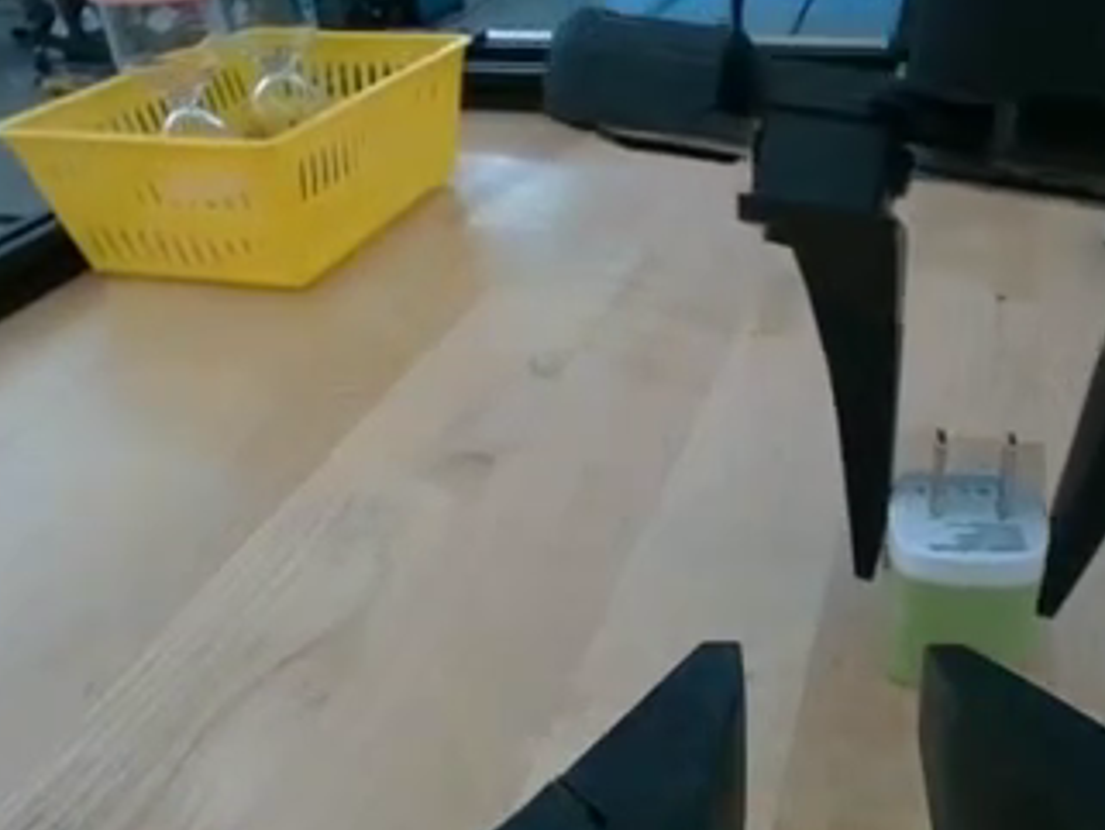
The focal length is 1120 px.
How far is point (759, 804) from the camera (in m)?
0.199
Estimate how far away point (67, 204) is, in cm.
38.5
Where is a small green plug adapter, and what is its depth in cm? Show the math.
Position in the image: (965, 566)
Endpoints: (889, 559), (1044, 559)
Span in pixels = 1044 − 889 = 155 px
True span ≈ 2.8 cm
Distance = focal length × true span ÷ span in pixels = 1120 × 2.8 ÷ 155 = 20.2 cm
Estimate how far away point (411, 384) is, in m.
0.333
